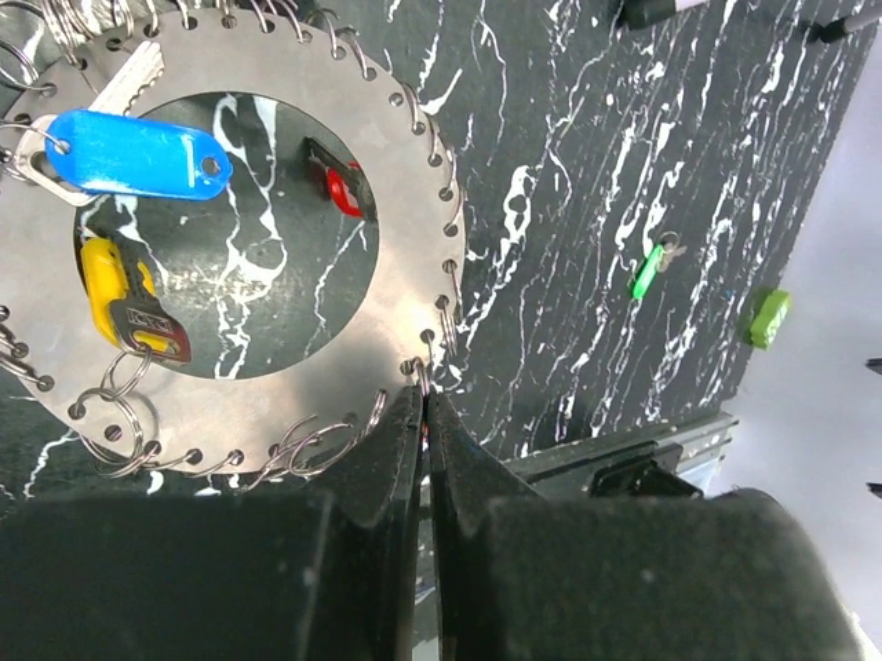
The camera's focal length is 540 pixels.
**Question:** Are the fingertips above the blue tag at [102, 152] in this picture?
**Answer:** no

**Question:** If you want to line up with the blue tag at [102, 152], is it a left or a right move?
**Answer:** left

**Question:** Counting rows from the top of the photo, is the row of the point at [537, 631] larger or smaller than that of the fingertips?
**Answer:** larger

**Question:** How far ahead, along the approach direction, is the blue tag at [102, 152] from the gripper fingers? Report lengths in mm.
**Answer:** 36

